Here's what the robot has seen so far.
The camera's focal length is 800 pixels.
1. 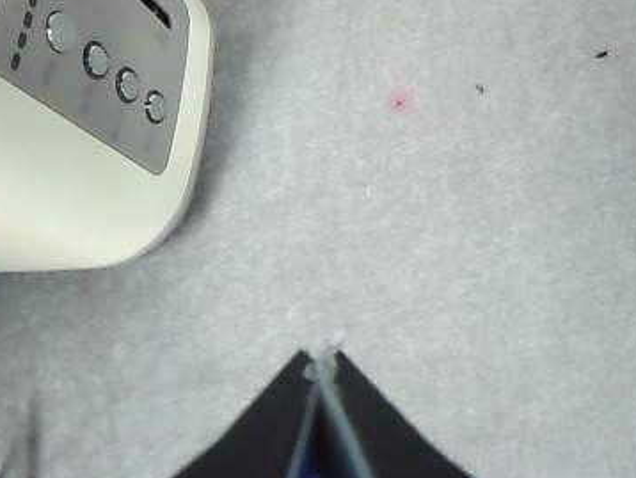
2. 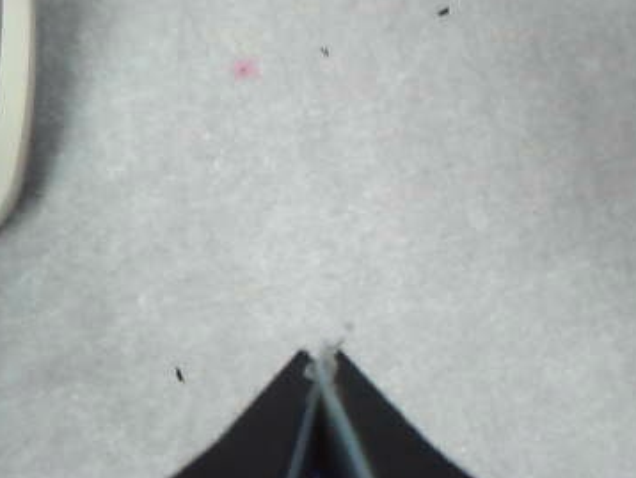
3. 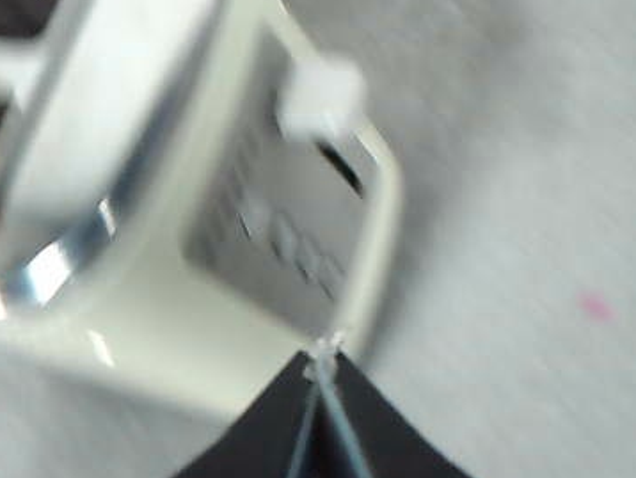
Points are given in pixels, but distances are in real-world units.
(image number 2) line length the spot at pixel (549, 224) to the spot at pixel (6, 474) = 0.239 m
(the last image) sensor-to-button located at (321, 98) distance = 0.254 m
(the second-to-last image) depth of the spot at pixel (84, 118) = 0.357 m
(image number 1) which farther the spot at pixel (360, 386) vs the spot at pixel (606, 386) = the spot at pixel (606, 386)
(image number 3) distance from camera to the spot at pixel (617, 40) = 0.371 m
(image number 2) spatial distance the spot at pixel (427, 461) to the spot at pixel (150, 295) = 0.253 m
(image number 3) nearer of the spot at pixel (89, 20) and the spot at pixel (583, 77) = the spot at pixel (89, 20)
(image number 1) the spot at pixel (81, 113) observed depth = 0.287 m
